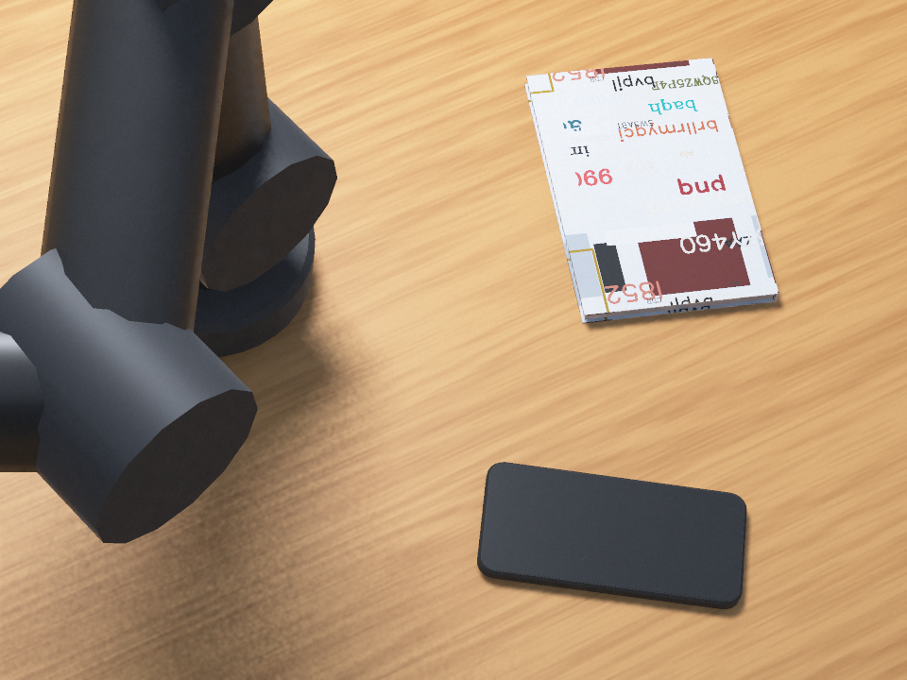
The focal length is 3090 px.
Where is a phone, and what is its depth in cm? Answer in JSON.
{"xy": [612, 535], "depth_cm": 174.4}
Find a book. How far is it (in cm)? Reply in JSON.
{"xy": [649, 190], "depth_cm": 186.8}
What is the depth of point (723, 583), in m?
1.735
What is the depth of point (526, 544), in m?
1.736
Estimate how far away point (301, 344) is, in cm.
179.9
